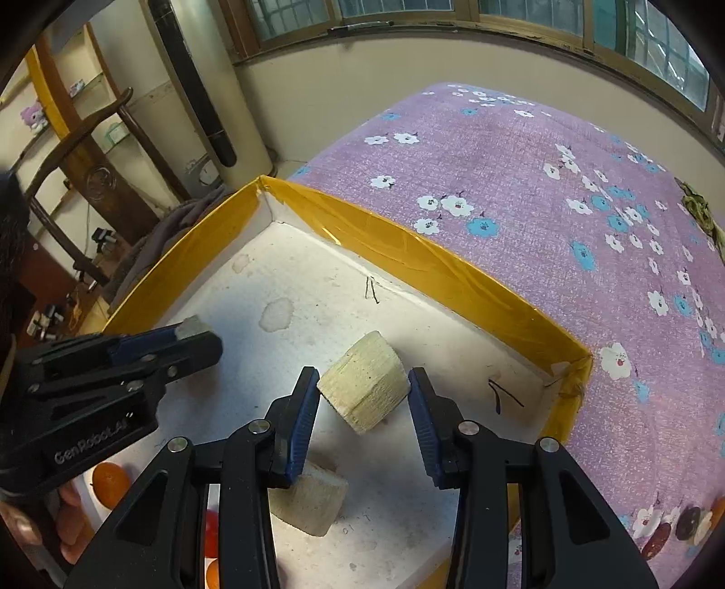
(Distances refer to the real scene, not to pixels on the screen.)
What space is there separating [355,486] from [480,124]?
1.173 ft

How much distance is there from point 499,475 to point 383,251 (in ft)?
0.40

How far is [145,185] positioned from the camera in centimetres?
128.7

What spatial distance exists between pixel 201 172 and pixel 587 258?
6.790 ft

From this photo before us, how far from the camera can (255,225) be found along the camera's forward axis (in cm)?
19.4

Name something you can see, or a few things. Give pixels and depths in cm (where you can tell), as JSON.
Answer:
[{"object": "red fruit", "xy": [210, 530]}, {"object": "grey chunk", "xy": [192, 325], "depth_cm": 14.1}, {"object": "purple floral cloth", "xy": [521, 150], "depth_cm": 22.3}]

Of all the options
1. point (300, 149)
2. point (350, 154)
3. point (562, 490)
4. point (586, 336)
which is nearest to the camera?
point (562, 490)

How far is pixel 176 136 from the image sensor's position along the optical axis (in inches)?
47.49

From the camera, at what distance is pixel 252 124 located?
1371 millimetres

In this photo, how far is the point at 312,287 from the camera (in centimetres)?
16.8

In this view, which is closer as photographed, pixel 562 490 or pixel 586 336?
pixel 562 490

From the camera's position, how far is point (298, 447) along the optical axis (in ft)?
0.24

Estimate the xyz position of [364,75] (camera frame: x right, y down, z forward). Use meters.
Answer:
(0.019, -1.027, 0.956)

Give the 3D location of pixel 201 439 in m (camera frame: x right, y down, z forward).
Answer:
(-0.091, 0.079, 0.127)

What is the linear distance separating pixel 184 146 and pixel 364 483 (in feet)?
6.42

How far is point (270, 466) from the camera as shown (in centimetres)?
6.4

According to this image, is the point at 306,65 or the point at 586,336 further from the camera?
the point at 306,65

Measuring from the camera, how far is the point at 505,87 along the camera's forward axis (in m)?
0.69
